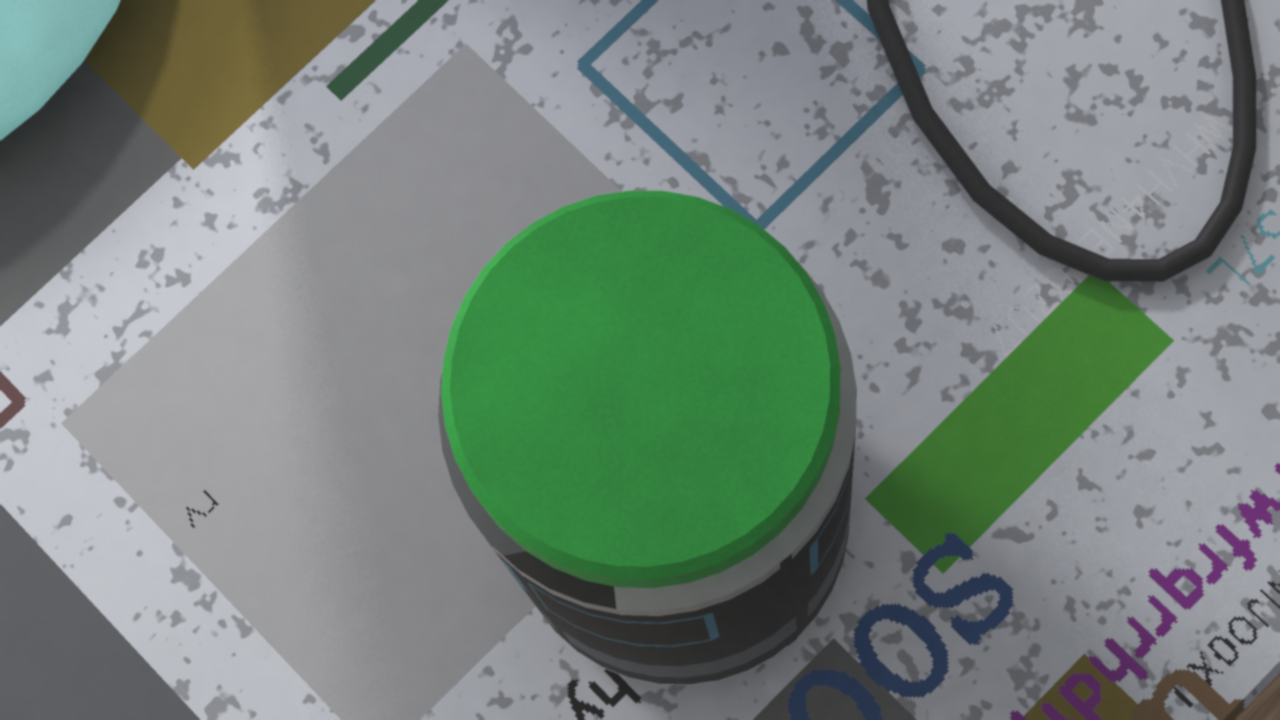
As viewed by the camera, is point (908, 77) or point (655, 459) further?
point (908, 77)

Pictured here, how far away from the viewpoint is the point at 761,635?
0.545m

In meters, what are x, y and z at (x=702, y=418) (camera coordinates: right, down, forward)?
(0.012, 0.011, 0.461)

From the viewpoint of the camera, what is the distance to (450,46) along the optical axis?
64.2 centimetres

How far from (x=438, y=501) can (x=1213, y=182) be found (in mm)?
212

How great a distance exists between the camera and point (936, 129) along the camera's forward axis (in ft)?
2.035

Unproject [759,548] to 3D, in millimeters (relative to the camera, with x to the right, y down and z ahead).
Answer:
(23, 36, 465)

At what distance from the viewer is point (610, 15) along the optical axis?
2.101 feet

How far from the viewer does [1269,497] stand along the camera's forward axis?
1.958 feet

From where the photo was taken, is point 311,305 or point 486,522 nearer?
point 486,522

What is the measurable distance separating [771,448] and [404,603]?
0.573 feet

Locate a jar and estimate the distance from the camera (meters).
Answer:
(655, 432), 0.461 meters

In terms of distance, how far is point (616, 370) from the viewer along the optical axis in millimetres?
464

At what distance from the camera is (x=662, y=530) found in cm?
45.6

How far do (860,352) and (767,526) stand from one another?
164 mm

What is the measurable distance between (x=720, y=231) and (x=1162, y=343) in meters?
0.181

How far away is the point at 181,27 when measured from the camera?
64.8cm
